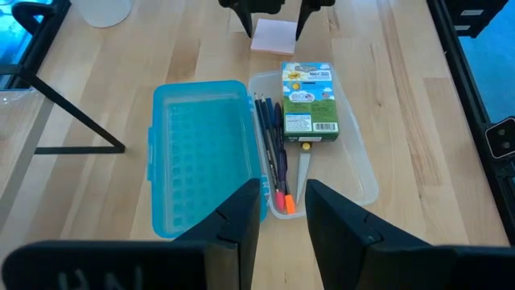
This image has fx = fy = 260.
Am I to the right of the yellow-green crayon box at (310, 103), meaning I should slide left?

No

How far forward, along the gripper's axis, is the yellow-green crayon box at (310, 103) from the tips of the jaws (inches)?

Around 10.3 inches

